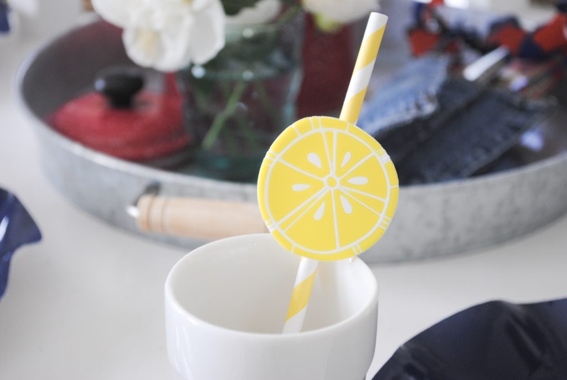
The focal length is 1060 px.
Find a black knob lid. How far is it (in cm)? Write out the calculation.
Location: (119, 86)
Opposite edges: (94, 88), (143, 82)
Size in pixels = sqrt((143 - 94)**2 + (88 - 82)**2) = 49 px
Real size ~ 3.5 cm
Depth = focal length * real size / size in pixels = 1060 * 3.5 / 49 = 75.7 cm
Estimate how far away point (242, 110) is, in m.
0.753
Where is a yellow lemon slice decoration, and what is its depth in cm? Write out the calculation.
Location: (327, 189)
Opposite edges: (297, 122), (355, 255)
Size in pixels = sqrt((355 - 297)**2 + (255 - 122)**2) = 145 px
Real size ~ 6.0 cm
Depth = focal length * real size / size in pixels = 1060 * 6.0 / 145 = 43.9 cm
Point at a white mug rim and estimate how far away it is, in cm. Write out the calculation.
Location: (261, 335)
Opposite edges: (166, 286), (367, 313)
Size in pixels = sqrt((367 - 166)**2 + (313 - 286)**2) = 203 px
Real size ~ 8.1 cm
Depth = focal length * real size / size in pixels = 1060 * 8.1 / 203 = 42.3 cm
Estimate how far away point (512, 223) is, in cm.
62.5
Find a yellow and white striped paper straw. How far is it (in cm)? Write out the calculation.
Location: (346, 116)
Opposite edges: (289, 332), (378, 14)
Size in pixels = sqrt((378 - 289)**2 + (332 - 14)**2) = 330 px
Real size ~ 13.4 cm
Depth = focal length * real size / size in pixels = 1060 * 13.4 / 330 = 43.0 cm
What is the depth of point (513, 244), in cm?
65.3
